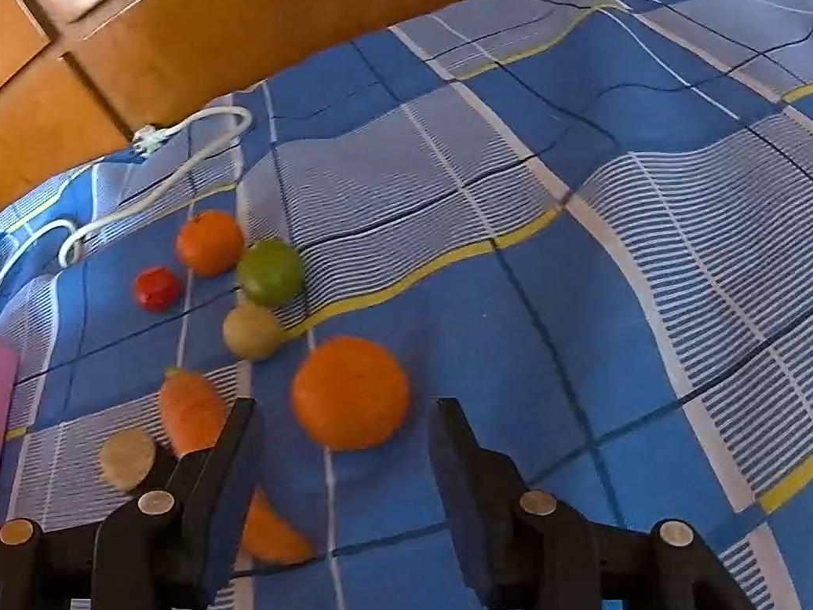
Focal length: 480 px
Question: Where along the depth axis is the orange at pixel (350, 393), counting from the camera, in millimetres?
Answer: 159 millimetres from the camera.

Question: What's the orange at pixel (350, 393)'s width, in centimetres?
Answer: The orange at pixel (350, 393): about 4.1 centimetres.

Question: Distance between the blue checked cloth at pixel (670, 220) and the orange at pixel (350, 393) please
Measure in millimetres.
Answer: Close to 146 millimetres.

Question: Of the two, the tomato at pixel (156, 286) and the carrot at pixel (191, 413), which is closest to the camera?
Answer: Looks like the carrot.

